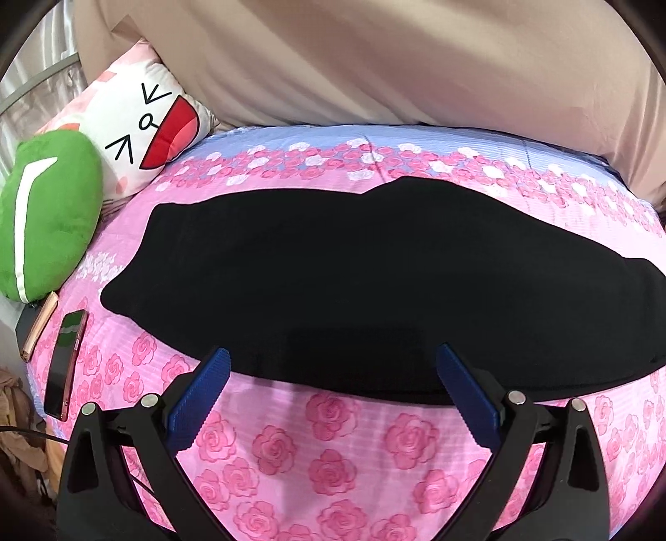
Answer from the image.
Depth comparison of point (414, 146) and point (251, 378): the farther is point (414, 146).
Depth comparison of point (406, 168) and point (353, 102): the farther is point (353, 102).
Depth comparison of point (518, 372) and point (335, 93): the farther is point (335, 93).
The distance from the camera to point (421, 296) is 18.6 centimeters.
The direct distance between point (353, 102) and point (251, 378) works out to 47.7 centimeters.
